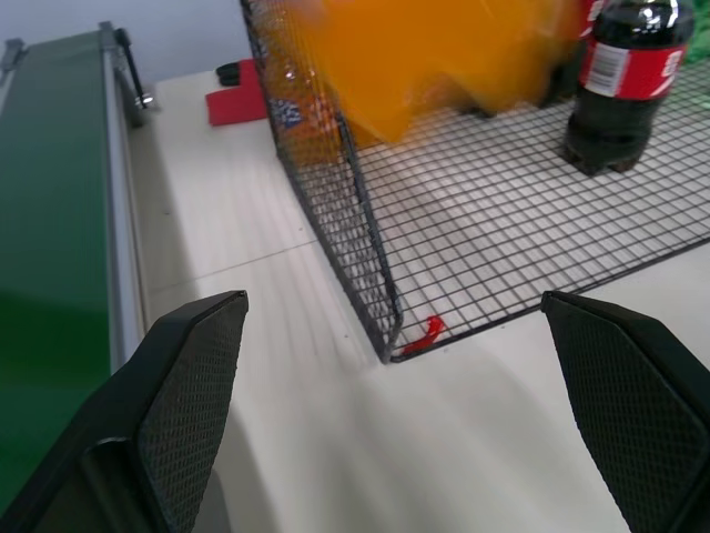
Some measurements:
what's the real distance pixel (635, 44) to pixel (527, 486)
27.9 cm or so.
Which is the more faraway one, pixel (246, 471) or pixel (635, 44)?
Pixel (635, 44) is farther.
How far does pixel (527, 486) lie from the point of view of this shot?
It's roughly 19.3 cm from the lens.
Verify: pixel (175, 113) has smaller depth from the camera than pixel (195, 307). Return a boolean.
false
